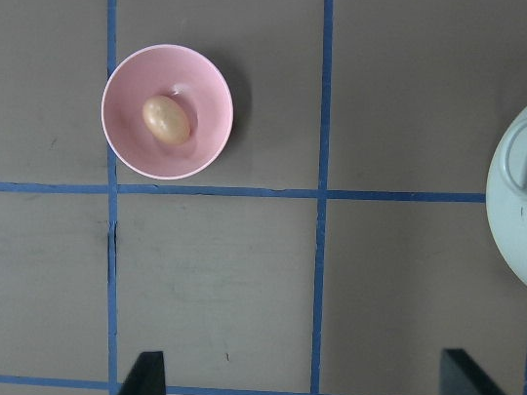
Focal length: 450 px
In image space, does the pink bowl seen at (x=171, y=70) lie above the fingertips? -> Yes
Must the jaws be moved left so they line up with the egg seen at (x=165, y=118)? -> Yes
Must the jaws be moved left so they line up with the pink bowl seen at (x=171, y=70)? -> Yes
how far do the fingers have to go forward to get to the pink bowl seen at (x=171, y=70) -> 33.9 cm
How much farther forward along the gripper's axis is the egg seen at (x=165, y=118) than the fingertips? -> 34.5 cm
